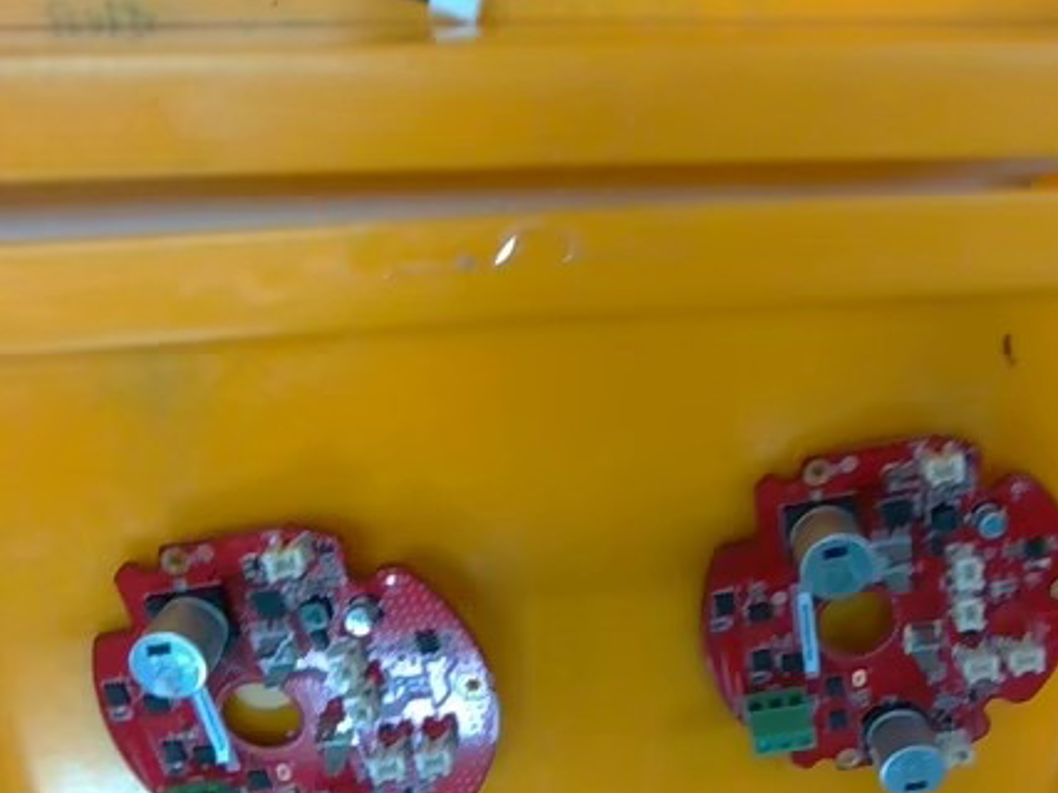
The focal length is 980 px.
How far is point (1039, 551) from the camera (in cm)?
22.6
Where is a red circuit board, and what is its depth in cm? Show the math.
Position in the image: (415, 675)
Endpoints: (102, 707), (490, 673)
Size in the image = √((490 − 102)² + (707 − 673)²) = 389 px
Actual size ≈ 8.9 cm
Depth = focal length × actual size ÷ size in the image = 980 × 8.9 ÷ 389 = 22.4 cm
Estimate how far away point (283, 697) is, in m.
0.23
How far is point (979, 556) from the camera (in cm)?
22.6
